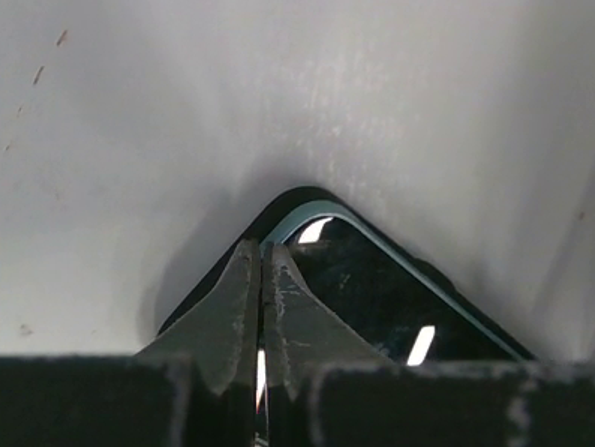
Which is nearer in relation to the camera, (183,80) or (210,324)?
(210,324)

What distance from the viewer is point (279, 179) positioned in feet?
0.543

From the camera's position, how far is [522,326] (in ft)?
0.694

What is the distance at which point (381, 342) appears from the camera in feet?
0.592

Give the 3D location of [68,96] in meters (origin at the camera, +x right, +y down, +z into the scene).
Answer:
(-0.058, -0.032, 0.142)

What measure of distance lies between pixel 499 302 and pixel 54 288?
14.4 centimetres

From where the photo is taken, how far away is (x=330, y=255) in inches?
6.44

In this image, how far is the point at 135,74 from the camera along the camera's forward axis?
0.144 metres

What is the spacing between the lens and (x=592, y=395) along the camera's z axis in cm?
3.4

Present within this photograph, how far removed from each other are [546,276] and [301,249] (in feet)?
0.314

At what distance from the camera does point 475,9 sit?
16.2cm

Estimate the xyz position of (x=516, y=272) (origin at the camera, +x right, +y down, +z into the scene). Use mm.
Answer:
(73, 16, 201)

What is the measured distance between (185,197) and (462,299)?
0.313 feet

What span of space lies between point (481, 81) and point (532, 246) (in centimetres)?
6.2

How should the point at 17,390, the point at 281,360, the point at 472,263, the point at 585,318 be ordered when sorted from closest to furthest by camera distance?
the point at 17,390
the point at 281,360
the point at 472,263
the point at 585,318

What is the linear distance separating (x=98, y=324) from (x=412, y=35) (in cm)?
12.1

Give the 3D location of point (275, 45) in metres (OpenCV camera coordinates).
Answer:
(-0.006, -0.047, 0.151)

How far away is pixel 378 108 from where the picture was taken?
16.5 centimetres

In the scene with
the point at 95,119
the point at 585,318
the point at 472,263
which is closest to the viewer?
the point at 95,119

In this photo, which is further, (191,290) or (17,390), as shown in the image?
(191,290)

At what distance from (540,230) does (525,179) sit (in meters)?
0.020

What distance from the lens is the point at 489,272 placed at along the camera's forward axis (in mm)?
198

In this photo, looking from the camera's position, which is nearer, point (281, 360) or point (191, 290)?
point (281, 360)
